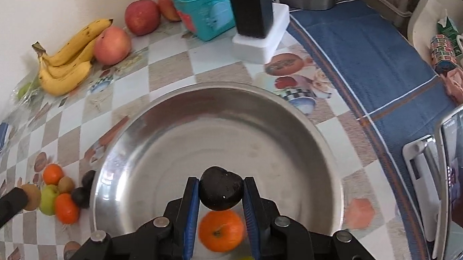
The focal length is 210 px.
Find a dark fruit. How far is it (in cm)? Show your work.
Pixel: (221, 192)
Opposite edges: (199, 181), (241, 199)
Size in pixels = √((241 − 199)² + (199 − 181)²) = 46 px
True size ≈ 2.6 cm
Depth = focal length × true size / size in pixels = 210 × 2.6 / 46 = 11.9 cm
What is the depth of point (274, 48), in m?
0.244
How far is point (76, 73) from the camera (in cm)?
31.5
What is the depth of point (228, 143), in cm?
20.6
